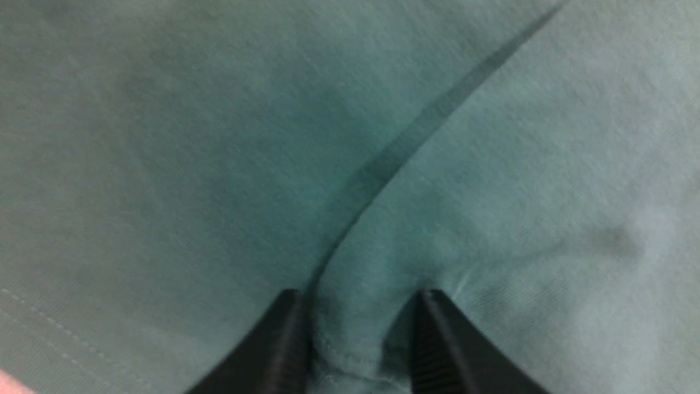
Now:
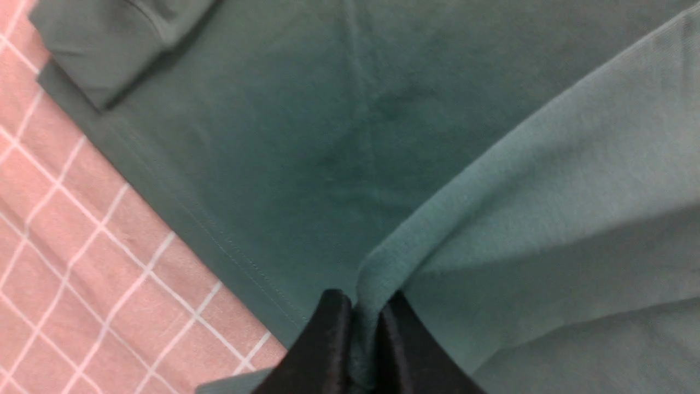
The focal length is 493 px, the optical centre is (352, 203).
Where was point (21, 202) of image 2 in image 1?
out of view
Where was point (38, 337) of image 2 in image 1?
out of view
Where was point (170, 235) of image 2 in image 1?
out of view
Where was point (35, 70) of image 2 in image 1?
out of view
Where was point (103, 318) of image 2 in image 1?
out of view
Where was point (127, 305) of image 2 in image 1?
out of view
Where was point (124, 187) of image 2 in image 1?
out of view
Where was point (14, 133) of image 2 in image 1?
out of view
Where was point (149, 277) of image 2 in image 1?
out of view
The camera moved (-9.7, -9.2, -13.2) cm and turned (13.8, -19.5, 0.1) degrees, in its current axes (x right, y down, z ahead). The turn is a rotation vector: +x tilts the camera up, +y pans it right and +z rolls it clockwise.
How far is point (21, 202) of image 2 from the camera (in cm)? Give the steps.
Match in image 1: out of view, so can't triangulate
Depth ≈ 30.9 cm
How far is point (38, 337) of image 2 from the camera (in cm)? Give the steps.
Match in image 1: out of view, so can't triangulate
Depth ≈ 32.4 cm
